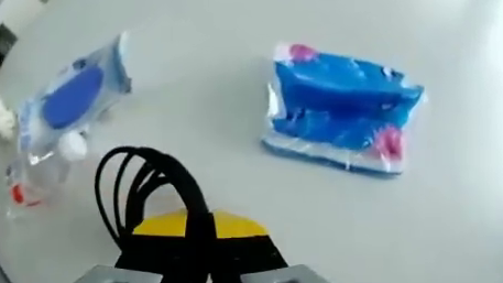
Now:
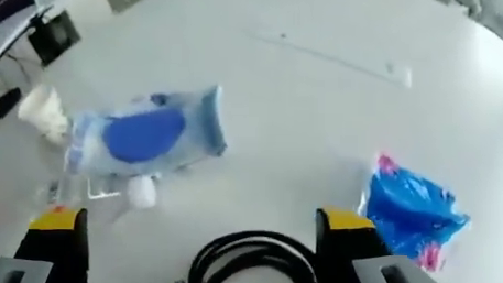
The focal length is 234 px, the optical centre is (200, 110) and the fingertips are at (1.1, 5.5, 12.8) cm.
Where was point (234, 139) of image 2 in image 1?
[146, 73]
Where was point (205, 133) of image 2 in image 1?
[116, 76]
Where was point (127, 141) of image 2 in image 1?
[60, 110]
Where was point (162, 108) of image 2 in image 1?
[83, 70]
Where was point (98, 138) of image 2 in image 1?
[39, 118]
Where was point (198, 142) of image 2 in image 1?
[113, 87]
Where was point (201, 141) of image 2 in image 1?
[115, 84]
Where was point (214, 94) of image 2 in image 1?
[119, 40]
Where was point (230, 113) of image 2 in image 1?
[143, 52]
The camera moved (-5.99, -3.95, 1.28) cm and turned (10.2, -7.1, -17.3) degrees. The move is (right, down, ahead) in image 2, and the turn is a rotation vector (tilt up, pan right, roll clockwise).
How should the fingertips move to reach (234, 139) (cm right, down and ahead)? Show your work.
Same point in image 1: (146, 73)
Lens distortion: small
With the camera's turn undone = (146, 73) rotated by (-10.2, 7.1, 17.3) degrees = (183, 105)
Disparity in x = 183 - 234 = -51 px
Pixels from centre = 183 - 200 = -17 px
Depth = (focal length * move right - pixels from centre * move ahead) / disparity = (234 * (-5.99) - (-17) * 1.28) / (-51) = (-1401.66 - (-21.76)) / (-51) = -1379.9 / (-51) = 27.1 cm
Right of the camera = (x - centre x) * depth / focal length = (234 - 200) * 27.1 / 234 = 3.9 cm
Down from the camera = (y - centre y) * depth / focal length = (139 - 110) * 27.1 / 234 = 3.4 cm
From the fingertips = (right, down, depth) - fingertips = (3.9, 3.4, 27.1) - (1.1, 5.5, 12.8) = (2.8, -2.1, 14.3) cm
Would closing now pinch that exact spot? no
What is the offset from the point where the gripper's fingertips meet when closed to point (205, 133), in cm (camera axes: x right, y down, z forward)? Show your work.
Same point in image 1: (116, 76)
Lens distortion: small
With the camera's turn undone = (116, 76) rotated by (-10.2, 7.1, 17.3) degrees = (155, 100)
Disparity in x = 155 - 205 = -50 px
Pixels from centre = 155 - 200 = -45 px
Depth = (focal length * move right - pixels from centre * move ahead) / disparity = (234 * (-5.99) - (-45) * 1.28) / (-50) = (-1401.66 - (-57.6)) / (-50) = -1344.06 / (-50) = 26.9 cm
Right of the camera = (x - centre x) * depth / focal length = (205 - 200) * 26.9 / 234 = 0.6 cm
Down from the camera = (y - centre y) * depth / focal length = (133 - 110) * 26.9 / 234 = 2.6 cm
From the fingertips = (right, down, depth) - fingertips = (0.6, 2.6, 26.9) - (1.1, 5.5, 12.8) = (-0.5, -2.9, 14.1) cm
Would closing now pinch that exact spot? no
